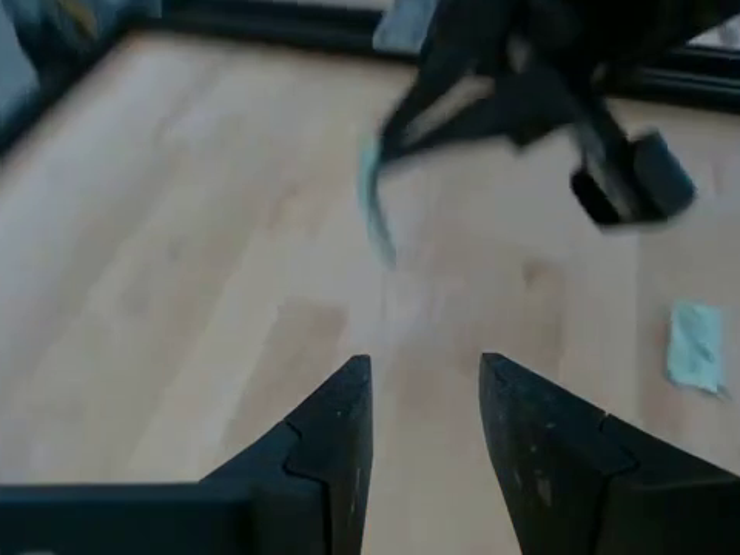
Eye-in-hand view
is the spot at pixel (450, 444) further away than 30 inches from cam -> No.
Which sits further from the lens, the spot at pixel (731, 145) or the spot at pixel (734, 285)? -> The spot at pixel (731, 145).
Nearer to camera: the spot at pixel (253, 90), or the spot at pixel (65, 199)? -> The spot at pixel (65, 199).
